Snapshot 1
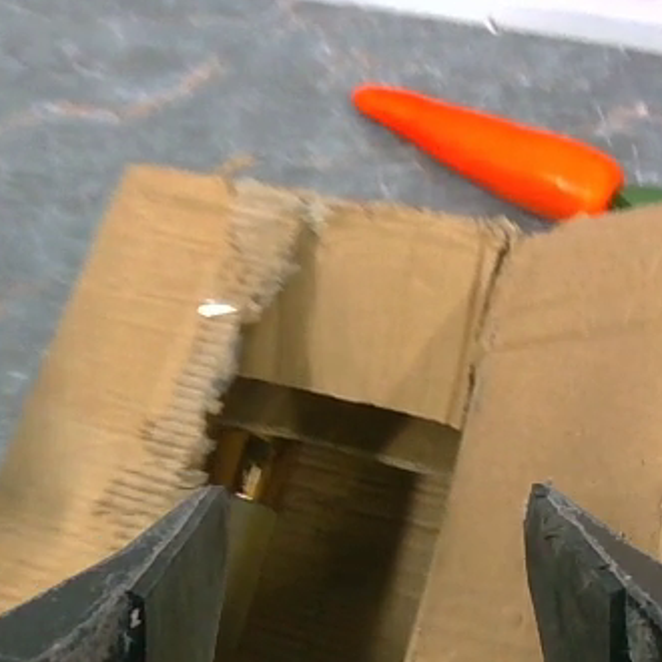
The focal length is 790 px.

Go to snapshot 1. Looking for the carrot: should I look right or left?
right
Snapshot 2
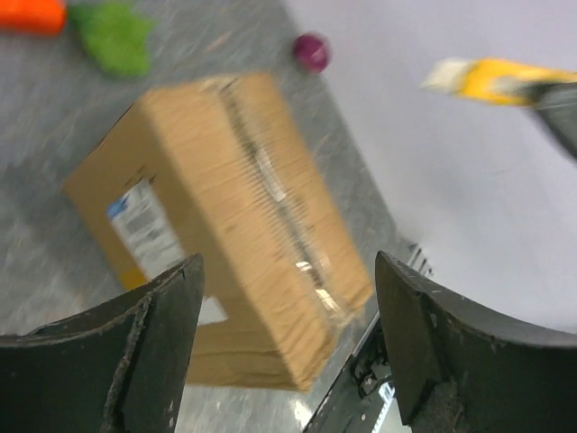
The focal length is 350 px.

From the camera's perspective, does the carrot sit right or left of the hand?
left
